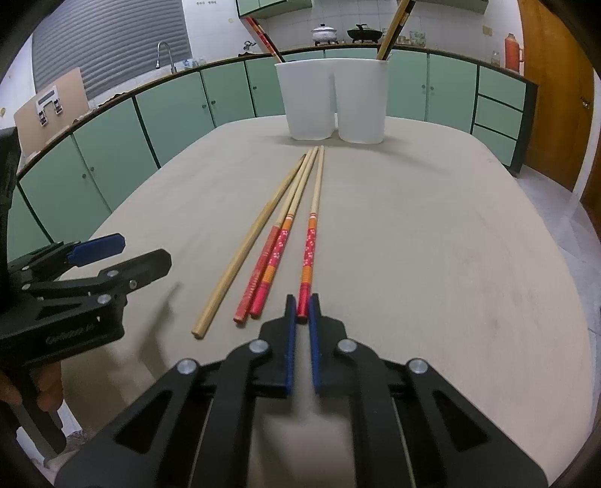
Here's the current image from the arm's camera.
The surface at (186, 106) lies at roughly 1.195 m from the camera.
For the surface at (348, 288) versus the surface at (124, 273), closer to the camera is the surface at (124, 273).
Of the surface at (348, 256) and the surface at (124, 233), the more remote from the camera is the surface at (124, 233).
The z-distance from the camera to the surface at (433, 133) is 0.323 m.
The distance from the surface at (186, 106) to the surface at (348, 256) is 1.623 m.
